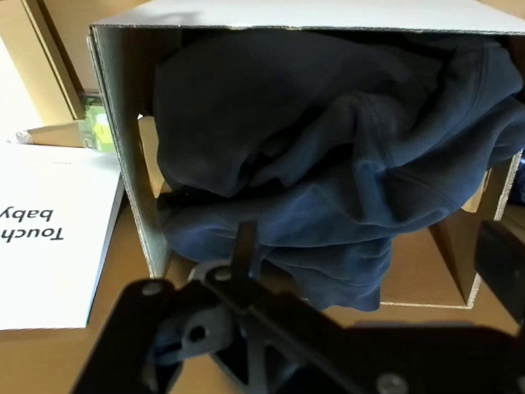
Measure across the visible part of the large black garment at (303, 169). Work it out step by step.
True size ≈ 30.5 cm
Endpoints: (160, 165), (483, 175)
Apparent size = √((483 − 160)² + (175 − 165)²) = 323 px
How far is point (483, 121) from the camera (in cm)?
33.4
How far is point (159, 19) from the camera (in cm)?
35.8
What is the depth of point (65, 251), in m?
0.518
